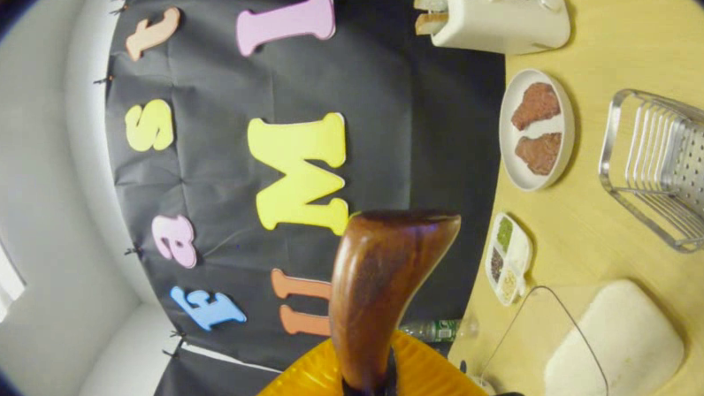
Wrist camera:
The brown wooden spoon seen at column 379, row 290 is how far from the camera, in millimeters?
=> Around 78 millimeters
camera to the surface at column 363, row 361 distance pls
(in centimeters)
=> Around 8.4 centimeters
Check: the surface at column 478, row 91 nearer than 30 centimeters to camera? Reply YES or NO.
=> NO
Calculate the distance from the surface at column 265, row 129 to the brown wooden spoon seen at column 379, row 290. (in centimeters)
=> Around 73.9 centimeters
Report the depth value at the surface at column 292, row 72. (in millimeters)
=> Around 648 millimeters
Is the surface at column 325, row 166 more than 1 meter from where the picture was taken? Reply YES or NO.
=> NO
